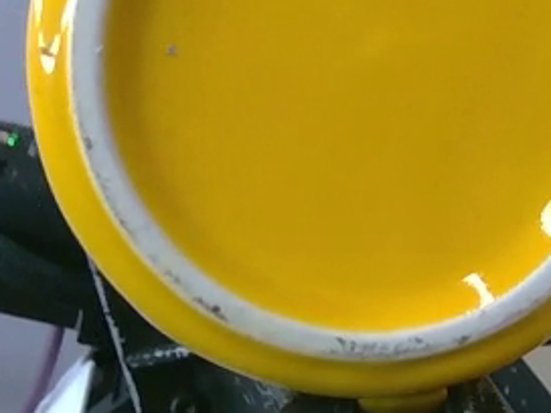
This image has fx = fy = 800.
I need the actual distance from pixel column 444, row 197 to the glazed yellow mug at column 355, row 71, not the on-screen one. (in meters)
Around 0.018 m.

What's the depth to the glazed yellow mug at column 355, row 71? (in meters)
Around 0.090 m.

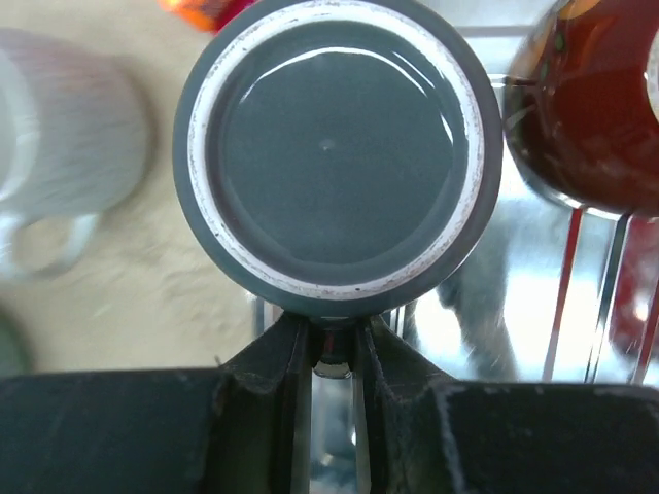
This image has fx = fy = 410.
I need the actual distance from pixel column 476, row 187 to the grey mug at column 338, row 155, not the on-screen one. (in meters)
Around 0.034 m.

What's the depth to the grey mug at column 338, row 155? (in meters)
Around 0.097 m.

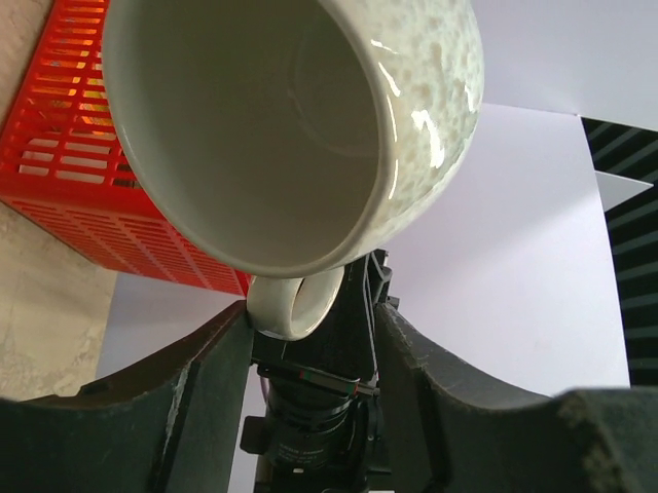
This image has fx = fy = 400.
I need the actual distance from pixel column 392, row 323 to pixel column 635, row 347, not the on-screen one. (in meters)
Around 2.460 m.

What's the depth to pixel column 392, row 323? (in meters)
Around 0.127 m.

